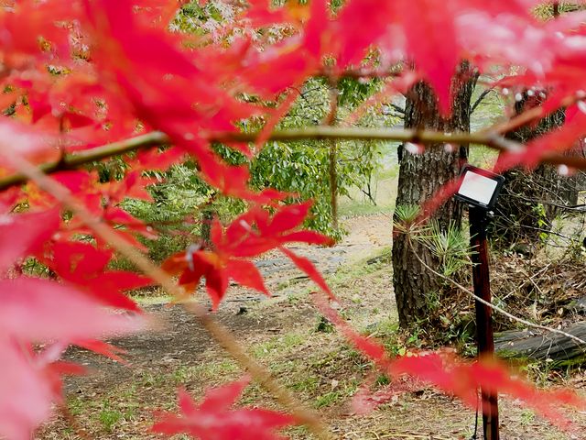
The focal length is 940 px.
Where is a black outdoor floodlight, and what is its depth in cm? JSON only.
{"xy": [479, 187], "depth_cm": 390.4}
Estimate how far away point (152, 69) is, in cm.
179.3
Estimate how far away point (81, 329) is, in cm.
168.6
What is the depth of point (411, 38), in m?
1.83
